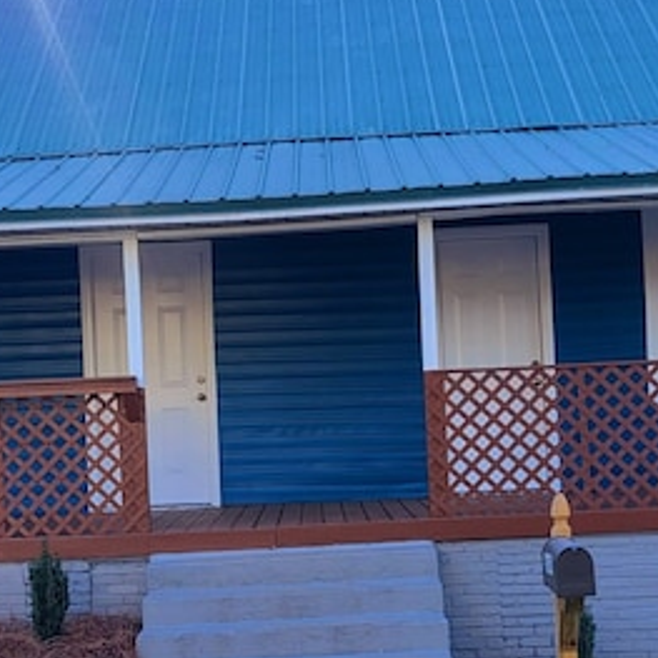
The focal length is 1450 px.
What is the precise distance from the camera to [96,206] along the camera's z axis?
10304mm

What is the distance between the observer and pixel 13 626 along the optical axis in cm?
958

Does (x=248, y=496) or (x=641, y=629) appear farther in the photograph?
(x=248, y=496)

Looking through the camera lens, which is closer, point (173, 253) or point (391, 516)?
point (391, 516)

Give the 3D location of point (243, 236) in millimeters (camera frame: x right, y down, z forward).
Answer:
(-719, -772, 12270)

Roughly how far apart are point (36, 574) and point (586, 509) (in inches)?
150

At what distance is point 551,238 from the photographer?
498 inches

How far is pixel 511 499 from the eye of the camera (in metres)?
10.2

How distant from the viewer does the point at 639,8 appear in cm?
1434

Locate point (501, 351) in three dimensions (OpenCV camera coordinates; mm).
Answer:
(1493, 203, 12638)

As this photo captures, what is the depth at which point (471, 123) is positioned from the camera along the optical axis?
499 inches

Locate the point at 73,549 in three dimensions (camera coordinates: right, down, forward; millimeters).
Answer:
(-1769, 1527, 9925)

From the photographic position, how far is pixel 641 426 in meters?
11.2

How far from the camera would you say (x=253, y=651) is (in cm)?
873

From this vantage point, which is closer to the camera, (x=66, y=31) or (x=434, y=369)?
(x=434, y=369)

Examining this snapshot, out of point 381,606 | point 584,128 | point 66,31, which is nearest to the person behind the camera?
point 381,606

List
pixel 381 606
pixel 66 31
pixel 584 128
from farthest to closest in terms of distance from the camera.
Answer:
pixel 66 31, pixel 584 128, pixel 381 606

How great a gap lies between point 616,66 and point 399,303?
3.02 metres

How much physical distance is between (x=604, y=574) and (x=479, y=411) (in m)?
1.43

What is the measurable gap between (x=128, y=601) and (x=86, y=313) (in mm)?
3315

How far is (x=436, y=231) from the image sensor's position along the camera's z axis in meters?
12.5

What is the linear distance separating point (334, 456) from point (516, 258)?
7.63 feet

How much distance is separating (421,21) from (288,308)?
3.63m
